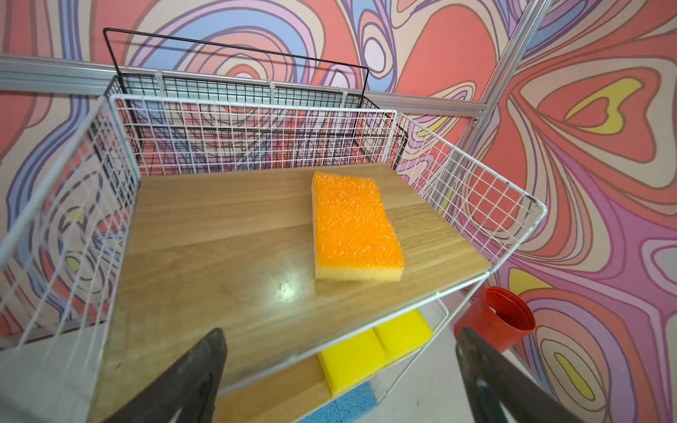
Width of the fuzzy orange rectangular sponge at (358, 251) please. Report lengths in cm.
7.0
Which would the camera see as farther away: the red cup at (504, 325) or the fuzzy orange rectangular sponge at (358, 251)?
red cup
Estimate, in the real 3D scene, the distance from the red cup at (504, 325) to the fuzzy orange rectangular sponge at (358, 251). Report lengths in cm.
50.3
